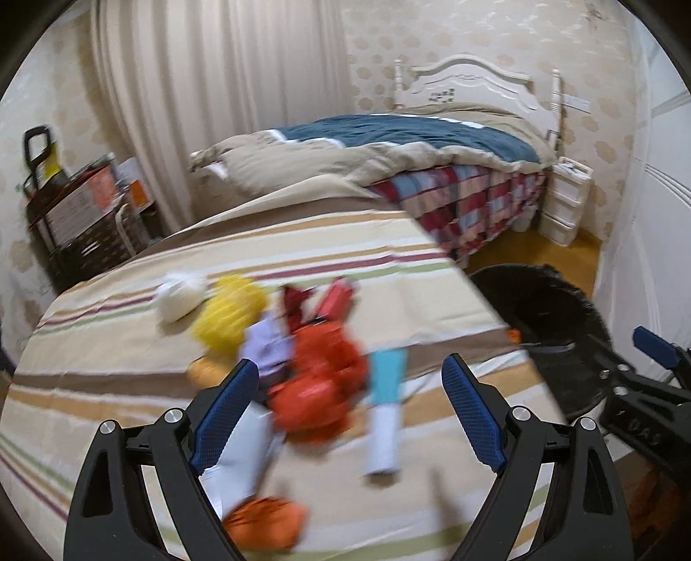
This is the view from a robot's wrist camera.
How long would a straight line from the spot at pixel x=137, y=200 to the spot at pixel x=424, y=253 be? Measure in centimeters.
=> It's about 175 cm.
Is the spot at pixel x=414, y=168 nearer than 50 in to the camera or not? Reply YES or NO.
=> YES
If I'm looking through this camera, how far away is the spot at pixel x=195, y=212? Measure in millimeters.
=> The spot at pixel x=195, y=212 sits about 1697 mm away.
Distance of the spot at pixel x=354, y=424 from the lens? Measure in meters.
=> It's about 0.15 m away.
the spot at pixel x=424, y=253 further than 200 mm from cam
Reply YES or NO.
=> YES
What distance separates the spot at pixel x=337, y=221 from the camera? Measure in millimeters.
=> About 363 mm from the camera.
